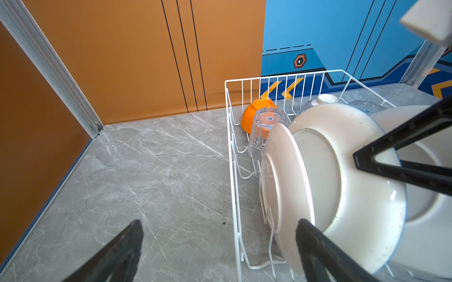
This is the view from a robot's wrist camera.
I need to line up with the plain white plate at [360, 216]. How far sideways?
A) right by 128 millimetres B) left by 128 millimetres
A
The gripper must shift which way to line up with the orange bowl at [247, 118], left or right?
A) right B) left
A
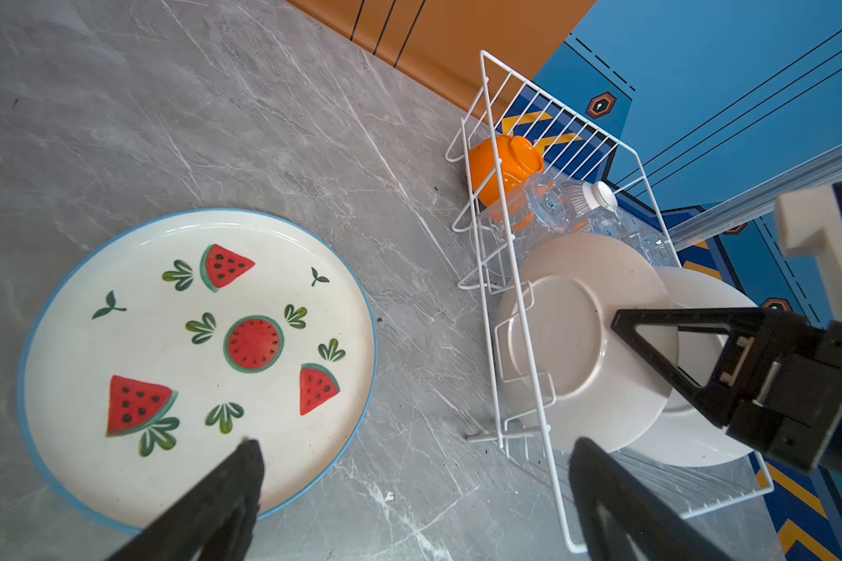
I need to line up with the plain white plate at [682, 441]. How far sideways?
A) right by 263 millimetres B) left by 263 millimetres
A
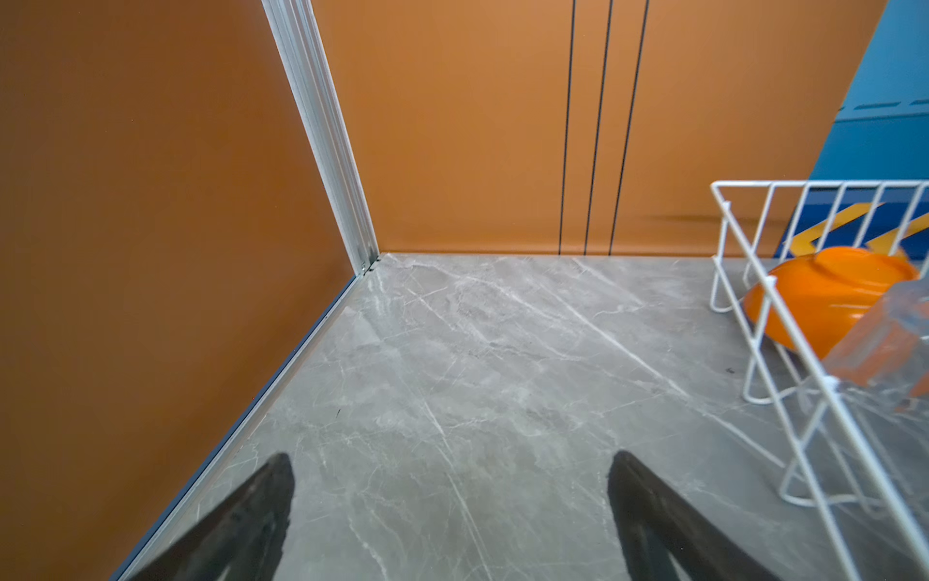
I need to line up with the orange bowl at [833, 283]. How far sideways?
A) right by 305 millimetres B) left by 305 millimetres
A
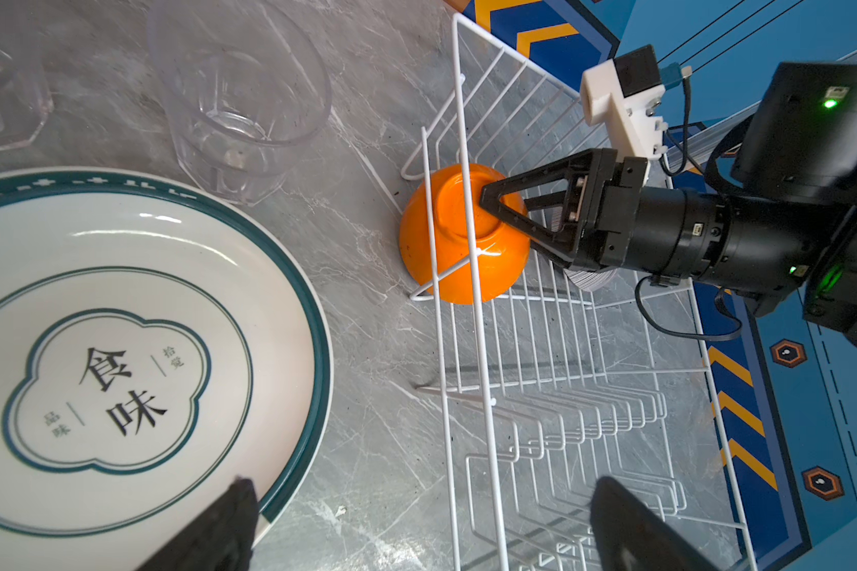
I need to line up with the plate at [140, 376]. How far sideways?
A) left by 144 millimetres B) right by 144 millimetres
A
